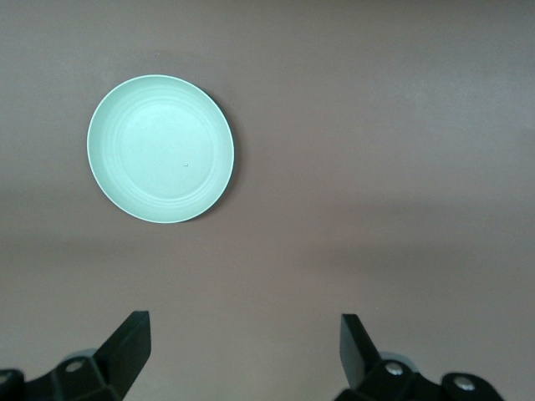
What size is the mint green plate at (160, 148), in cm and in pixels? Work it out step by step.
Real span: about 22.7 cm
Edges: (160, 75), (160, 222)
Apparent span = 222 - 75 = 147 px
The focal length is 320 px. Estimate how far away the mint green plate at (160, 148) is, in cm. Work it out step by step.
Depth = focal length * real span / apparent span = 320 * 22.7 / 147 = 49.4 cm
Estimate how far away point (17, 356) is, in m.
0.601
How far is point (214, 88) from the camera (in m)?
0.495
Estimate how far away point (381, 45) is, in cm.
48.0
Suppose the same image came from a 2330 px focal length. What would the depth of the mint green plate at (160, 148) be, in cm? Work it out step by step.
Depth = focal length * real span / apparent span = 2330 * 22.7 / 147 = 359.8 cm
